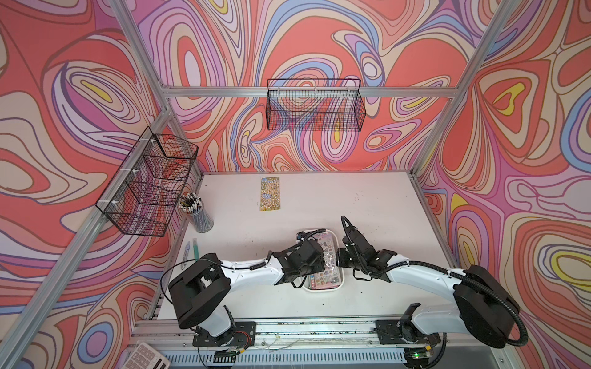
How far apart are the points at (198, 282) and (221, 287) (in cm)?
8.9
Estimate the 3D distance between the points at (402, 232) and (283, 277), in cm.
64.8
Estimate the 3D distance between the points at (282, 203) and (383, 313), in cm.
61.0
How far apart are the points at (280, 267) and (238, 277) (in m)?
0.136
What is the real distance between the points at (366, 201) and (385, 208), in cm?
9.3
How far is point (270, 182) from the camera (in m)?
1.178
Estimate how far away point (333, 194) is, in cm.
113.1
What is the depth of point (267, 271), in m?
0.564
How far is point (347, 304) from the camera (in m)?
0.816
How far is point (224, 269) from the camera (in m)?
0.472
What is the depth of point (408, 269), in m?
0.557
